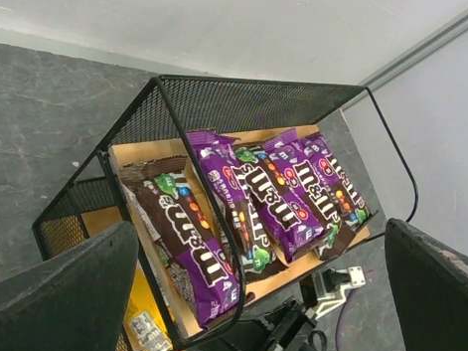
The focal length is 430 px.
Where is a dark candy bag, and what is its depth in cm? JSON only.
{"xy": [197, 265], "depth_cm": 28.8}
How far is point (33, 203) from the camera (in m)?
0.426
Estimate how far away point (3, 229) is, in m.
0.398
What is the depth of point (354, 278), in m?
0.448
